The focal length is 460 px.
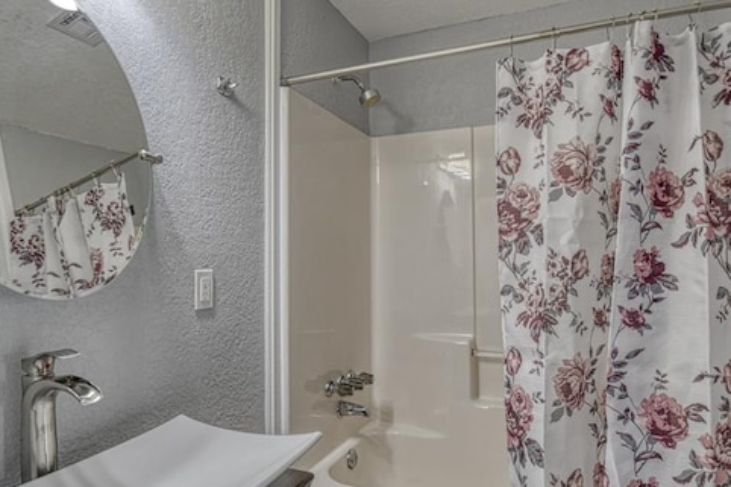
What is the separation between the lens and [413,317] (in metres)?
2.35

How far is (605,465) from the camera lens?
111 cm

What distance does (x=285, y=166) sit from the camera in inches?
67.0

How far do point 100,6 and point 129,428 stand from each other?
98cm

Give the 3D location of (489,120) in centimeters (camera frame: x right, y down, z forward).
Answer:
(61, -60, 227)

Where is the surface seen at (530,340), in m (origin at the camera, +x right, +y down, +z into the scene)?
(0.44, 0.26, 1.23)

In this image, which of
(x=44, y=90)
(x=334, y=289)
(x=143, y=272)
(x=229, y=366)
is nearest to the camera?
(x=44, y=90)

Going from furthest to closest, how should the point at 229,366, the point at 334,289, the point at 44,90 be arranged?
1. the point at 334,289
2. the point at 229,366
3. the point at 44,90

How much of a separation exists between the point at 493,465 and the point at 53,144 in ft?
6.66

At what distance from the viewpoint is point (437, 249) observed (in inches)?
91.7

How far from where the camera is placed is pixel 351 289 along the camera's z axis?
222cm

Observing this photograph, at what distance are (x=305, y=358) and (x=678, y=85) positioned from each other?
147 cm

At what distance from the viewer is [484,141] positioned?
225 cm

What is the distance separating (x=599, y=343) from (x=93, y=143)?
1.34 meters

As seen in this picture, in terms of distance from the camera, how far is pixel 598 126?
120 centimetres

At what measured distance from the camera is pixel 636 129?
1.12 metres

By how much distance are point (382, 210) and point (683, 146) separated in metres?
1.50

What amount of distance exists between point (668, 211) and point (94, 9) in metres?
1.42

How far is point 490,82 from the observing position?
2.28 meters

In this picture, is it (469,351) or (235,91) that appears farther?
(469,351)

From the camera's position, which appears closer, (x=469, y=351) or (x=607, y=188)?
(x=607, y=188)

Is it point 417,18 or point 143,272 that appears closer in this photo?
point 143,272

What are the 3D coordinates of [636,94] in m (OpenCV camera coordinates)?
(0.67, -0.37, 1.12)
